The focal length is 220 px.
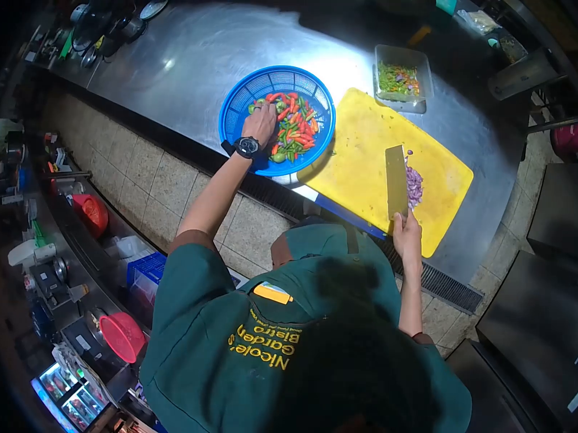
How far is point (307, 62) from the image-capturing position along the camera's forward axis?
517 mm

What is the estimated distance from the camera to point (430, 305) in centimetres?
133.3

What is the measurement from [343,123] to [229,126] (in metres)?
0.299

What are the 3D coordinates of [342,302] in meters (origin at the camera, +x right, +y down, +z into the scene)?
(0.069, 0.114, 0.270)

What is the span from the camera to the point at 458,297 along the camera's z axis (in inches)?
50.66

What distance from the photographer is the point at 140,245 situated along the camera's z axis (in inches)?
57.61

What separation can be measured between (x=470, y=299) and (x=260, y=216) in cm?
178.4

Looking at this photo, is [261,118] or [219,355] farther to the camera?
[261,118]

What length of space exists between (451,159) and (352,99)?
0.326 metres

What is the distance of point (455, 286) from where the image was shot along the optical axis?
1273 mm

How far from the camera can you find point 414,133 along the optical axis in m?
0.494

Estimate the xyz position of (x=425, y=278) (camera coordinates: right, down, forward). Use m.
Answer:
(0.947, 0.441, 1.294)

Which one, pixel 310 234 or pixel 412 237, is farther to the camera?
pixel 310 234

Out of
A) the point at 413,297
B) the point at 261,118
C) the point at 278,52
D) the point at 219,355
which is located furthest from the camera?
the point at 278,52

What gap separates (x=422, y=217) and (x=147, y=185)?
6.149 feet

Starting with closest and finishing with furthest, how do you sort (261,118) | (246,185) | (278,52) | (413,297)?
1. (413,297)
2. (261,118)
3. (278,52)
4. (246,185)

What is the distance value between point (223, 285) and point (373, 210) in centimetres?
41.3

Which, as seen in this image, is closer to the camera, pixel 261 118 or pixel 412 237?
pixel 412 237

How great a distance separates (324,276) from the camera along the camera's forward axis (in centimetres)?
31.6

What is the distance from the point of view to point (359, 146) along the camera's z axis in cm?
52.7

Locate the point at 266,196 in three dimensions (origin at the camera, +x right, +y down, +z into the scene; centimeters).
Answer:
(-14.2, -12.5, 138.4)

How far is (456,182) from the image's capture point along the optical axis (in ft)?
1.601

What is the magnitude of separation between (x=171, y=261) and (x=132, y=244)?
155.8 cm
